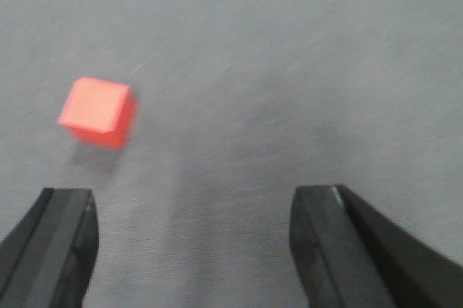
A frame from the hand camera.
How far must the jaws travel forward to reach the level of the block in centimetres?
I'd say 17.9 cm.
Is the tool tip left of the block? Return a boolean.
False
